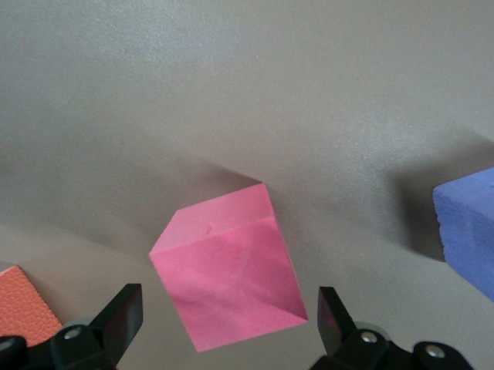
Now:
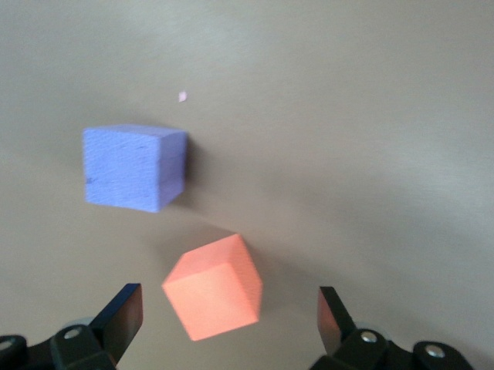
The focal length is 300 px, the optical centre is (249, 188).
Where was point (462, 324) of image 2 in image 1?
hidden
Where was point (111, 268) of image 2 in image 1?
out of view
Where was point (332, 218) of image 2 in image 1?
[144, 237]
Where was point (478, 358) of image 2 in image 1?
out of view
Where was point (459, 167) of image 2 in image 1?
[304, 158]
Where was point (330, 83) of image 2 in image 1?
[104, 39]
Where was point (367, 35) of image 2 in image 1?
out of view
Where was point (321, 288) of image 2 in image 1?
on the gripper
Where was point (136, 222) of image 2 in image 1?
out of view
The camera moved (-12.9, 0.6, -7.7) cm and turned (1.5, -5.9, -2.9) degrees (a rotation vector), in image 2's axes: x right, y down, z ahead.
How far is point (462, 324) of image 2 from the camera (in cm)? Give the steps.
Same point in image 1: hidden, so can't triangulate
Estimated depth ≈ 29.2 cm
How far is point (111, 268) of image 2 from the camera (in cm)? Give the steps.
Same point in image 1: out of view, so can't triangulate
Estimated depth ≈ 32.1 cm
